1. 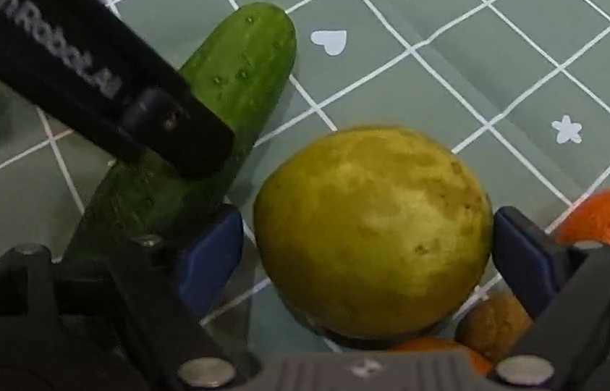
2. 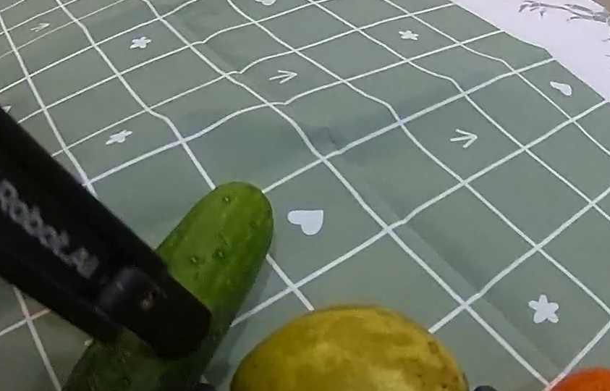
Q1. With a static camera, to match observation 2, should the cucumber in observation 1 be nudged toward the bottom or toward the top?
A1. toward the bottom

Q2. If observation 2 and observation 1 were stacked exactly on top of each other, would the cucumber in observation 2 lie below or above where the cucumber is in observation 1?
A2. below

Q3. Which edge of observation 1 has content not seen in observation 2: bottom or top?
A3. bottom

